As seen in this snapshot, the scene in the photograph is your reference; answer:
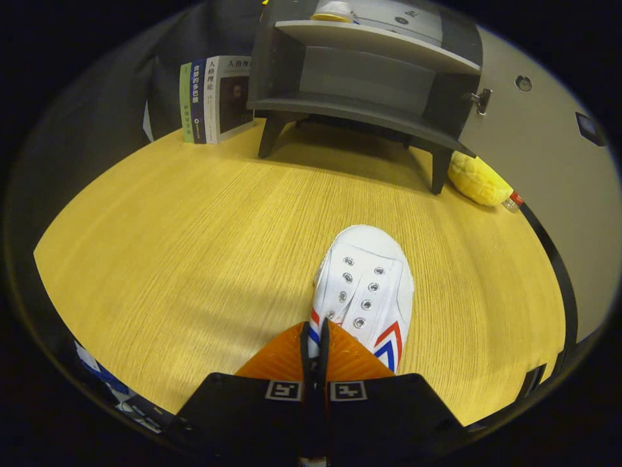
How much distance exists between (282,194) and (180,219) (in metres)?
0.148

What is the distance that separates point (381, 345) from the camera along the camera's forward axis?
128 mm

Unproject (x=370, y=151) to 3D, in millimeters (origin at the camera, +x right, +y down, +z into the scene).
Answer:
(130, -209, 424)

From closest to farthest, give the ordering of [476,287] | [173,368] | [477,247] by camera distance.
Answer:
[173,368], [476,287], [477,247]

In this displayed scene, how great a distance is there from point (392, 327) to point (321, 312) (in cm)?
5.7

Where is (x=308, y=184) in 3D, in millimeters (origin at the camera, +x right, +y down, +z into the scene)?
(-4, -84, 311)

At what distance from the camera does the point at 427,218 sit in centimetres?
28.8

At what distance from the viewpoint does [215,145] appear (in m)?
0.396

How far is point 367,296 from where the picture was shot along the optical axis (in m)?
0.155

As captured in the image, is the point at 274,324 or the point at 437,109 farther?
the point at 437,109

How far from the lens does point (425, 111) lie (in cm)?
41.7

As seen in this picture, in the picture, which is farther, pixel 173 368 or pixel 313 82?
pixel 313 82

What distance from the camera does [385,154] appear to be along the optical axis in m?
0.427

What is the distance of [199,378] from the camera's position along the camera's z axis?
0.125 metres

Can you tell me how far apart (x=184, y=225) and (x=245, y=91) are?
1.272 feet

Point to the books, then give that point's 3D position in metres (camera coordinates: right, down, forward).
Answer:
[216,98], at (-0.193, -0.313, 0.313)

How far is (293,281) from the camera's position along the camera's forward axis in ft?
0.669

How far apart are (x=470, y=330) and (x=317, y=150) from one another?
42.3 cm
